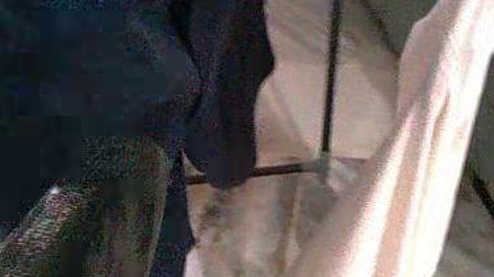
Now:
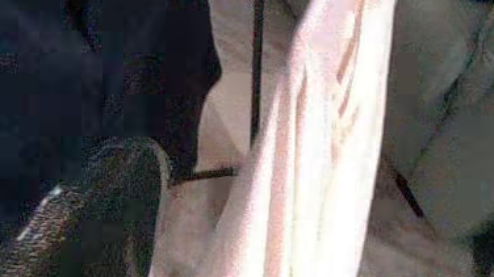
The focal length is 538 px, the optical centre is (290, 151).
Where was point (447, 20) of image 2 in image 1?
out of view
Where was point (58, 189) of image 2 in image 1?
on the gripper
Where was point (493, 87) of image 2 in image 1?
out of view
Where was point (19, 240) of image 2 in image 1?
on the gripper
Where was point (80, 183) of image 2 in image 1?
on the gripper
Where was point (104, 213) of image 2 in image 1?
on the gripper
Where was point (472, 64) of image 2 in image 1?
out of view
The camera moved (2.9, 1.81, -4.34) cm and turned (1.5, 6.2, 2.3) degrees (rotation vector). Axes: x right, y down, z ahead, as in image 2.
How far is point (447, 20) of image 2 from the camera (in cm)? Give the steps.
In image 1: out of view, so can't triangulate
Depth ≈ 92.9 cm
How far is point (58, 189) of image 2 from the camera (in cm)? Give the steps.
In image 1: it moves with the camera, so can't triangulate
Depth ≈ 7.7 cm
